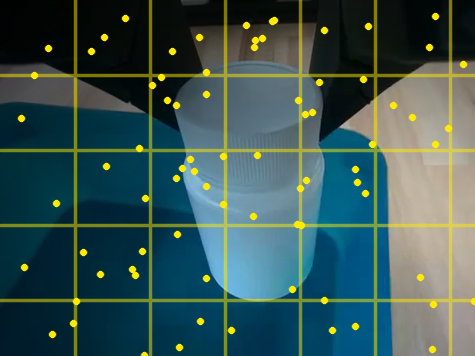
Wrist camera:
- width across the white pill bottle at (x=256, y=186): 1.5 inches
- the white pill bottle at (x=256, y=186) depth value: 3.2 inches
